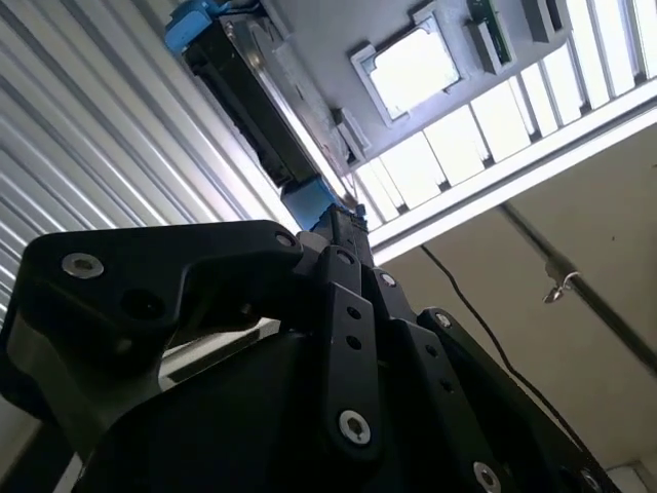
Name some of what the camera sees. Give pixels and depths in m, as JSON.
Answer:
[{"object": "disk", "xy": [257, 92], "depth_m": 0.154}]

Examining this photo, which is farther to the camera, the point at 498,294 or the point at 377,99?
the point at 498,294

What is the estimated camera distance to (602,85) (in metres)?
0.306

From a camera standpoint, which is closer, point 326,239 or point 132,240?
point 132,240

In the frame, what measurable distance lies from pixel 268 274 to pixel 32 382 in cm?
5.4

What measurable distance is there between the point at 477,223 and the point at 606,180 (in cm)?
38.5

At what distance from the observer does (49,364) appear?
0.067 m

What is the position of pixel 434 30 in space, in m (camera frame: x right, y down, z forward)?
(0.073, -0.145, 0.273)

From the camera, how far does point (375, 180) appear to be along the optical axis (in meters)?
0.347

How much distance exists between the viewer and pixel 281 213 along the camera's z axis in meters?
0.363

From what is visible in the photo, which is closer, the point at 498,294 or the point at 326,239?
the point at 326,239

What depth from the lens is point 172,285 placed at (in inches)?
3.11

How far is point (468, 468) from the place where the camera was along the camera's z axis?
6.5 centimetres

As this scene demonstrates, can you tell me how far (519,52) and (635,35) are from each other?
0.093 m

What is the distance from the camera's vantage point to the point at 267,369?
78mm

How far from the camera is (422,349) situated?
92mm

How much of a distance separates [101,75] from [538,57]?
1.035 feet

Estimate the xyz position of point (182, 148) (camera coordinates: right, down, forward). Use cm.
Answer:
(-11.8, -7.8, 33.0)
